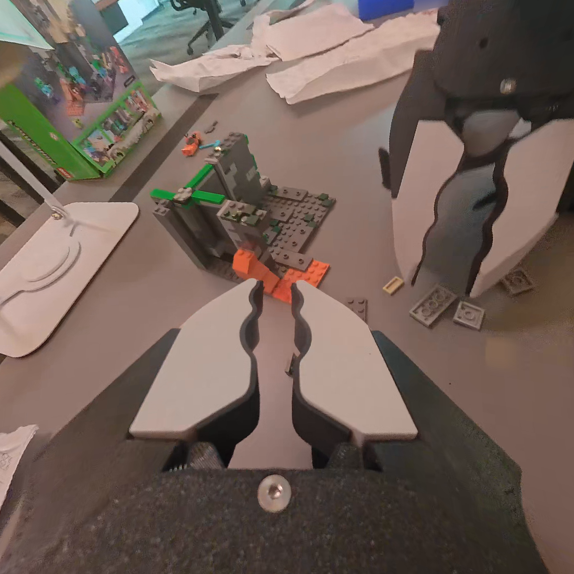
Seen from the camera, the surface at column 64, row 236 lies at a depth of 366 mm.
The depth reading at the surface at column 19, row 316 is 300 mm.
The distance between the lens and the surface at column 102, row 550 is 39 mm.
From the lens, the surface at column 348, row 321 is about 99 mm away.
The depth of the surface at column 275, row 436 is 179 mm.
